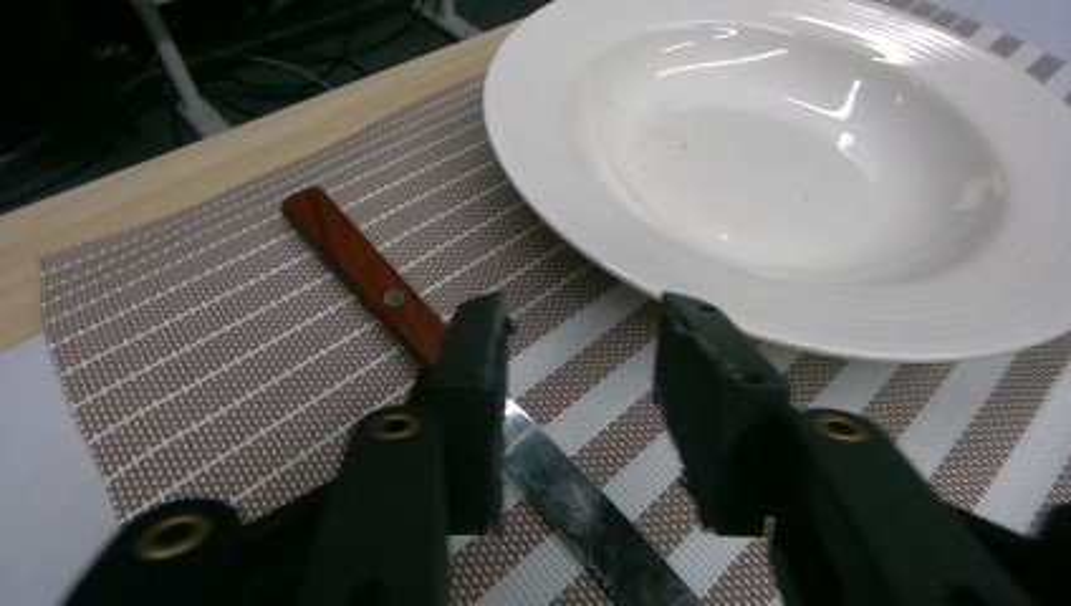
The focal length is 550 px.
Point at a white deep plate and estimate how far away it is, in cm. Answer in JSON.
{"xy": [796, 160], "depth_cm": 21.4}
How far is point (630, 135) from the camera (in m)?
0.219
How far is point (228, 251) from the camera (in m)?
0.186
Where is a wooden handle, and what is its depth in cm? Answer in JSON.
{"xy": [314, 213], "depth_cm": 18.5}
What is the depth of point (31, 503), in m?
0.136
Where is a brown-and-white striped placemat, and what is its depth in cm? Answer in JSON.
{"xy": [226, 357], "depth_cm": 16.1}
